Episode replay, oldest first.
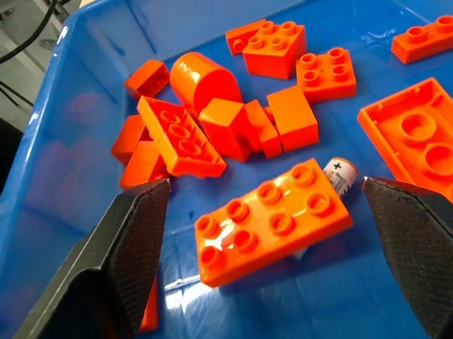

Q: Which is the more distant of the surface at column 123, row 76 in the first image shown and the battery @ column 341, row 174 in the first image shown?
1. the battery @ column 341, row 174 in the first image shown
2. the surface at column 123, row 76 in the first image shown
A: 2
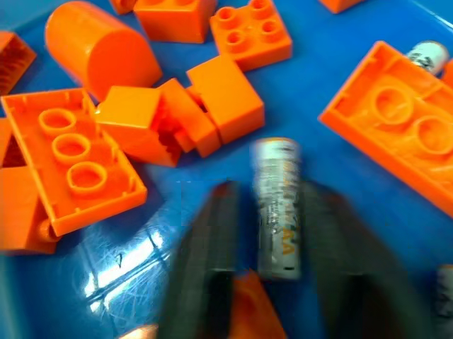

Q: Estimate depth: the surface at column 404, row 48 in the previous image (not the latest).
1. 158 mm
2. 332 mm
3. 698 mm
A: 1
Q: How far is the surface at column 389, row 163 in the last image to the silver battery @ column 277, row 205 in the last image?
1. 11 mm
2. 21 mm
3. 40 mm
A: 3
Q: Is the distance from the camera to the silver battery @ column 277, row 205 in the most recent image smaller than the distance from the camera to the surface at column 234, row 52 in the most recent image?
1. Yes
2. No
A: 1
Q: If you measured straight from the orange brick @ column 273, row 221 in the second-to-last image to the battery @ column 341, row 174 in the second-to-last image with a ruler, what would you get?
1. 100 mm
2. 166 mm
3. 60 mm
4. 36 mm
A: 4
